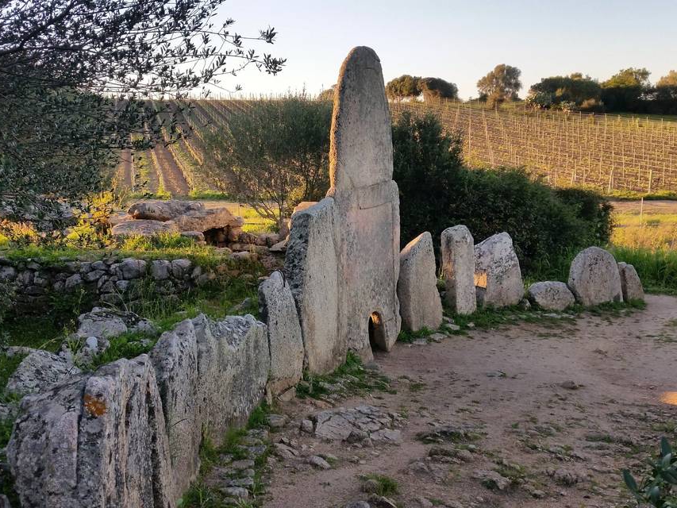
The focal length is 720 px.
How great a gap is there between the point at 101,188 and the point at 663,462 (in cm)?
607

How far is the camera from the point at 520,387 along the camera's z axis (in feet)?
28.8

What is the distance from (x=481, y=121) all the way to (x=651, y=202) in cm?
2660

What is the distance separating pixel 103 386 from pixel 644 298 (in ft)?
41.2

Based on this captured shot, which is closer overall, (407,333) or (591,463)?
(591,463)

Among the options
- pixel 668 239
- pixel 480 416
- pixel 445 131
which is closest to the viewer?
pixel 480 416

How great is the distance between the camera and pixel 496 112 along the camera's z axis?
211 feet

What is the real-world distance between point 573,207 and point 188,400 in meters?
13.9

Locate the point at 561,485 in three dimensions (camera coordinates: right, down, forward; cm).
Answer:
(180, 187, 583)

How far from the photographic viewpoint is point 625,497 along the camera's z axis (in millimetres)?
5570

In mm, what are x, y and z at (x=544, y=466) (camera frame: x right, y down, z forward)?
(1781, 1833, 6240)

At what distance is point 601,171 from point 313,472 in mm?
38371

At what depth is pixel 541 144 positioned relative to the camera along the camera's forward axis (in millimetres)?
49188

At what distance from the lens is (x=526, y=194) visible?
15.9m

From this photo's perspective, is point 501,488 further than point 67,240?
No

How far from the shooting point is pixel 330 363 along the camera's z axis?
8.67 meters

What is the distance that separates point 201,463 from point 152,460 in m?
1.18

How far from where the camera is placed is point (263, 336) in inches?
273

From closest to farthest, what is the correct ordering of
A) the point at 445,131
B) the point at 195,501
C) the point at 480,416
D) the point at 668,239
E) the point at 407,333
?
the point at 195,501 → the point at 480,416 → the point at 407,333 → the point at 445,131 → the point at 668,239

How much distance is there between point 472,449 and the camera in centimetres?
641

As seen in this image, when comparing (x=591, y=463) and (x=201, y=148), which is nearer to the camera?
(x=591, y=463)

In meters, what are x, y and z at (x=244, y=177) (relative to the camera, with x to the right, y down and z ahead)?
(-2.67, -2.19, 20.41)

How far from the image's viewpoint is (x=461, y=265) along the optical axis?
11.9 metres
